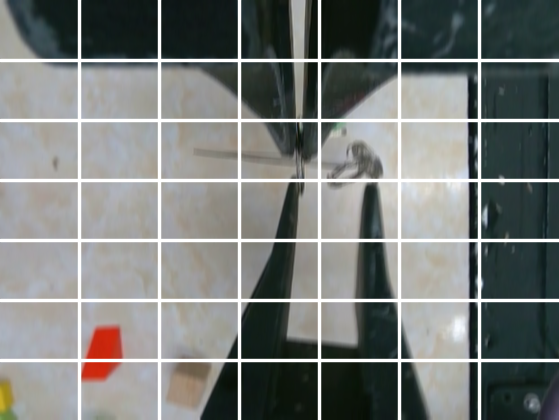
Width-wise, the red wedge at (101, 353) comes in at 3 cm.
